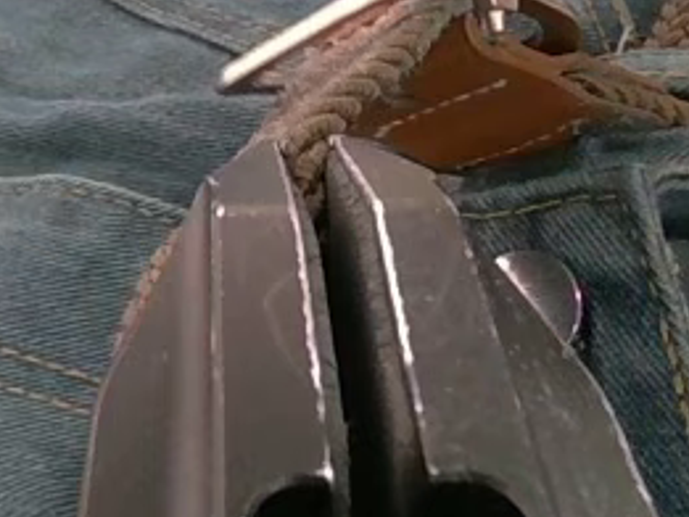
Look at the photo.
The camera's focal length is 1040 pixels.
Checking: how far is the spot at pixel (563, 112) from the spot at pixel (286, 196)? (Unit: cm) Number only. 7.7
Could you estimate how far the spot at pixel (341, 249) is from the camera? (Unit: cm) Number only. 7.9
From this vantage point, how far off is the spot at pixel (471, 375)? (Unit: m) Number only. 0.068
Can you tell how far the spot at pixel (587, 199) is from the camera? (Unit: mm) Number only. 165
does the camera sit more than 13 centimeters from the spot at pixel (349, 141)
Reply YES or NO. NO.
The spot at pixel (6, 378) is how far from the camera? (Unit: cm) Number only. 16.1
